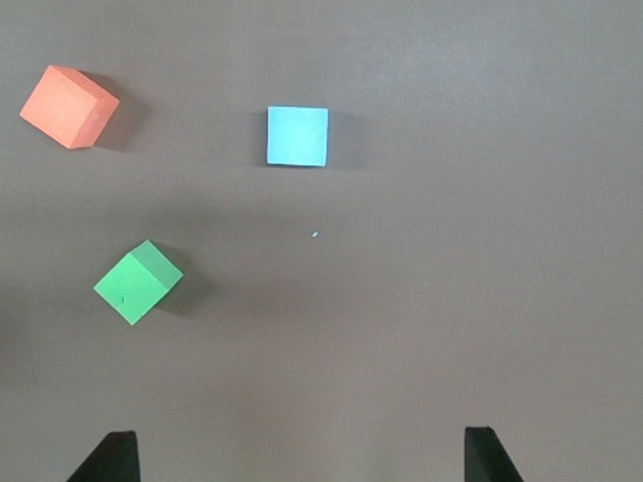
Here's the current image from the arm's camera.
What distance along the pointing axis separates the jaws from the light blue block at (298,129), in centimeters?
42.0cm
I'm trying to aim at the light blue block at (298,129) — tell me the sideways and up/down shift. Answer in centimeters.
2.6cm left; 12.3cm up
